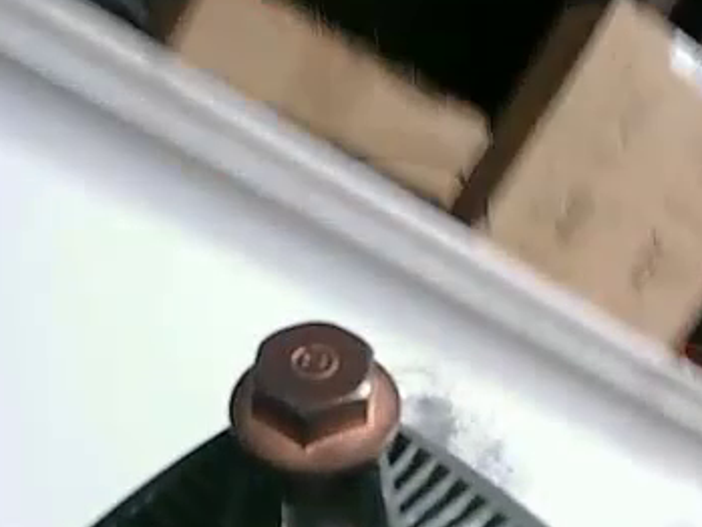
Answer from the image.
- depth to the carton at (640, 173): 0.620 meters.
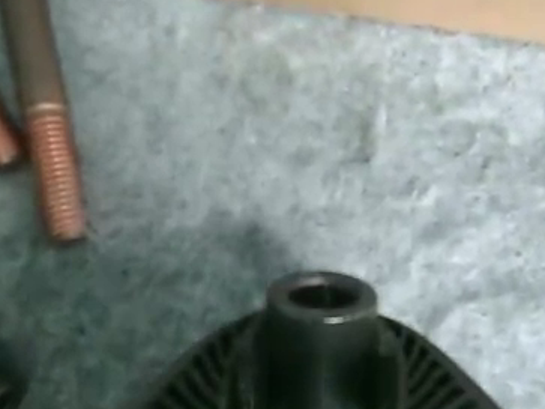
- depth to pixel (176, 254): 0.147 meters.
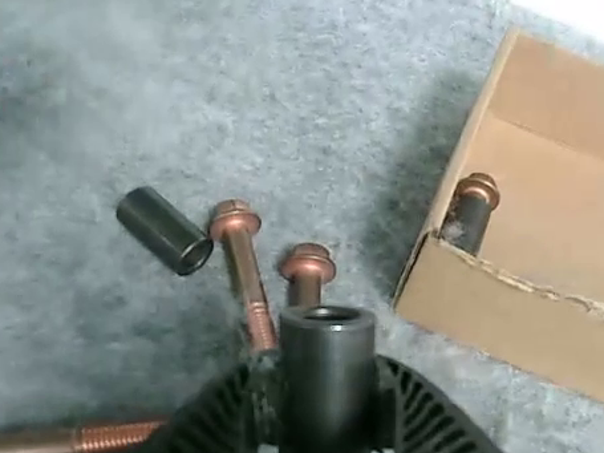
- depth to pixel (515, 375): 0.213 meters.
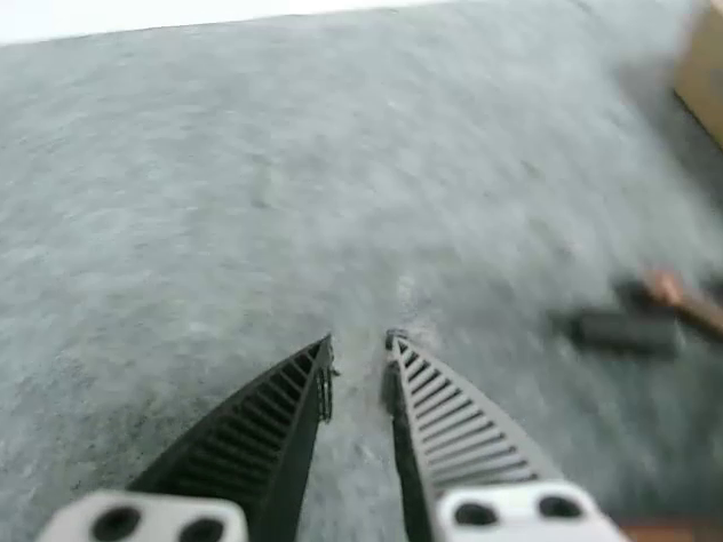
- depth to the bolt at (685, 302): 0.191 meters.
